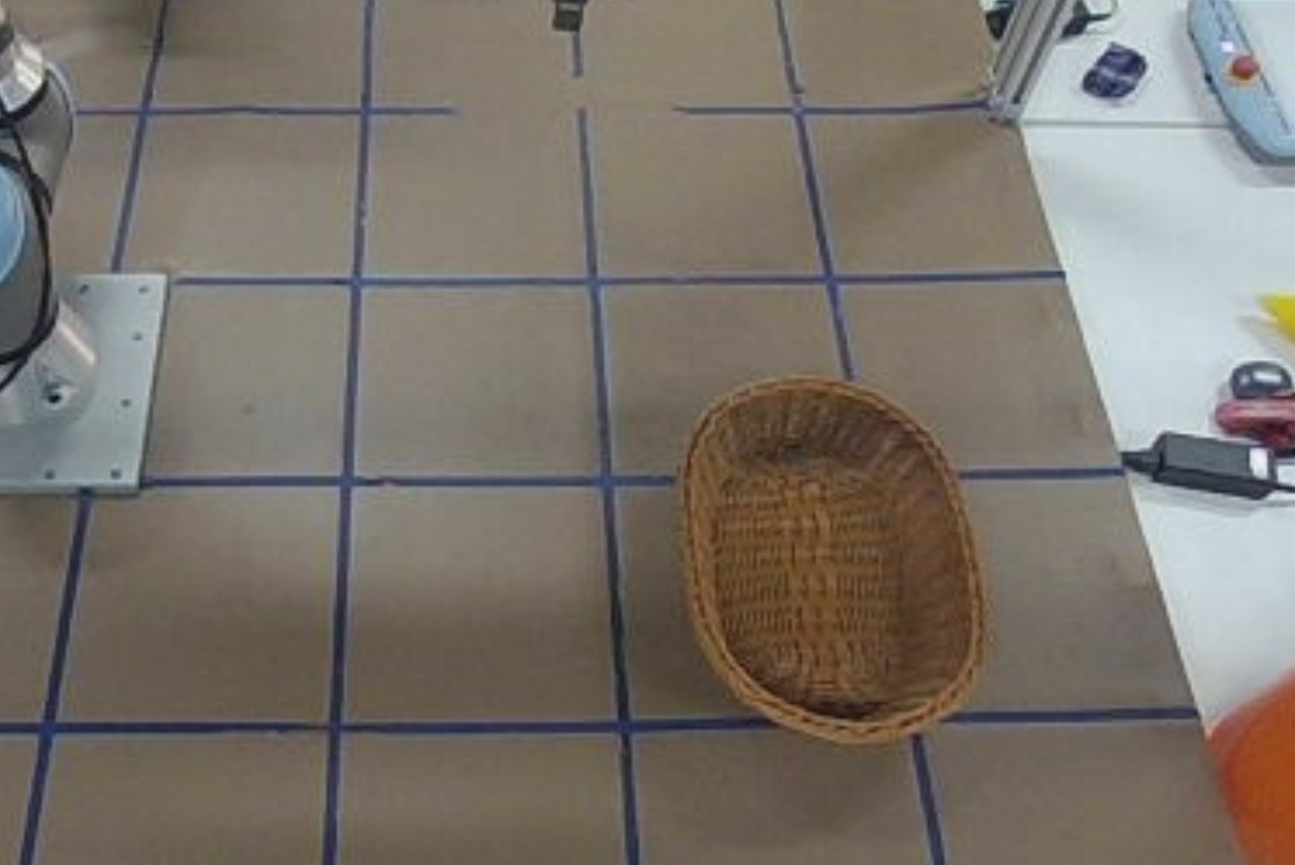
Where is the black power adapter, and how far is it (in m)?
(1178, 453), 1.259 m
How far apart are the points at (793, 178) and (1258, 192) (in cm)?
56.0
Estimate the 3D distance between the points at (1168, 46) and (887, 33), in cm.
38.9
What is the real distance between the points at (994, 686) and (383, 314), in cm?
66.8
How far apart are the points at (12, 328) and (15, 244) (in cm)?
8.2
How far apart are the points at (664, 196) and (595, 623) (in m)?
0.514
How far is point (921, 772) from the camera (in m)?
1.038
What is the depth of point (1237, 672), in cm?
116.5
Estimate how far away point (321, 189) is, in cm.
136.4
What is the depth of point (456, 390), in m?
1.231
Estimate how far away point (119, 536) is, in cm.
115.6
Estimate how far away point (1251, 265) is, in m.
1.406
